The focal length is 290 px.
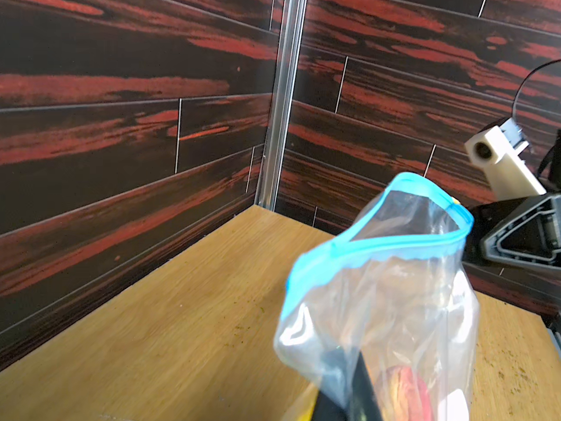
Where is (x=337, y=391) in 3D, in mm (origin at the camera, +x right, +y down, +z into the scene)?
(15, 42, 74)

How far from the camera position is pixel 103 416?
0.347 m

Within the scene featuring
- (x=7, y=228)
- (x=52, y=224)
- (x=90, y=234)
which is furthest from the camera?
(x=90, y=234)

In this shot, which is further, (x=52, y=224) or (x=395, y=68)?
(x=395, y=68)

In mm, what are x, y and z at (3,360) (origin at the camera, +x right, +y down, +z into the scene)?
(-279, 144, 379)

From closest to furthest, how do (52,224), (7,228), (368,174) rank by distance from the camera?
(7,228), (52,224), (368,174)

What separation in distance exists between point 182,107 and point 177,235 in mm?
209

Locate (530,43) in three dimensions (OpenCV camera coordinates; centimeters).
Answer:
(43.0, -27.0, 42.2)

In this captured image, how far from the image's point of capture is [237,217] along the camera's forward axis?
69.5 centimetres

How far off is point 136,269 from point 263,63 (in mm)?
409

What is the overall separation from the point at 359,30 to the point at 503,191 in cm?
43.9

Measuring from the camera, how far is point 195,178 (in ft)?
1.767

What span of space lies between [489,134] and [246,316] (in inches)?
15.51

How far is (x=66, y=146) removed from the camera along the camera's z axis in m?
0.341

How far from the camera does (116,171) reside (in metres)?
0.401

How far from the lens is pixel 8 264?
1.121 ft

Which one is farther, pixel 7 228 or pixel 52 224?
pixel 52 224

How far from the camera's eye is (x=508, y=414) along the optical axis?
36.5 centimetres

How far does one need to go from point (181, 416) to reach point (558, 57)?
28.59 inches

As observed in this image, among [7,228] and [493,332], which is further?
[493,332]

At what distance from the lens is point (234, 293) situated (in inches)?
19.79

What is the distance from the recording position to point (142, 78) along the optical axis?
15.10 inches

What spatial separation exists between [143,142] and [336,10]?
433 mm
